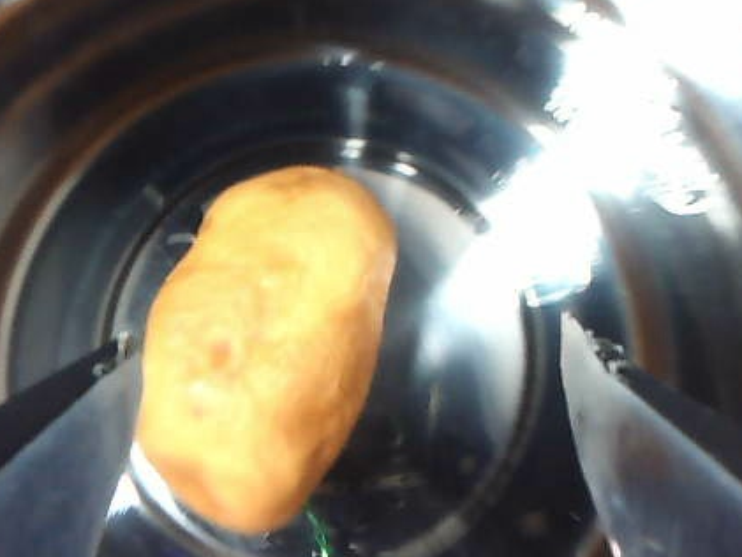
Operator: How far off is the potato from the hand's fingertips?
Robot: about 0.053 m
